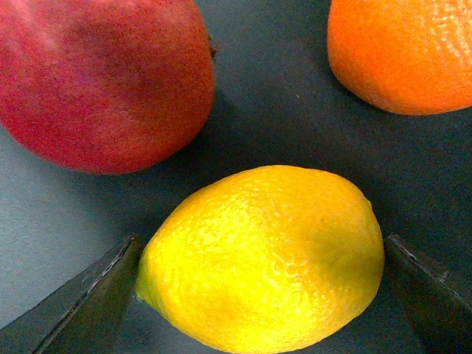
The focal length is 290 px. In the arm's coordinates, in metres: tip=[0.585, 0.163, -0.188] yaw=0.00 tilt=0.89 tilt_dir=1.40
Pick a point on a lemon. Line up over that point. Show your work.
Lemon: pixel (262, 258)
Where the gripper would land: (259, 246)
Gap right in the picture ≈ -0.005 m
Gap up in the picture ≈ -0.006 m
Picture right, in the arm's axes = (cos(yaw), sin(yaw)) = (cos(0.00), sin(0.00)) = (1.000, 0.000)
Picture up, in the arm's axes = (-sin(yaw), cos(yaw)) = (0.000, 1.000)
Move = gap right · picture right + gap up · picture up = -0.005 · (1.000, 0.000) + (-0.006) · (0.000, 1.000) = (-0.005, -0.006) m
New position = tip + move = (0.585, 0.163) + (-0.005, -0.006) = (0.580, 0.157) m
Length of the move = √((-0.005)² + (-0.006)²) = 0.008 m
Already lined up (within 0.02 m)? 0.008 < 0.02, so yes
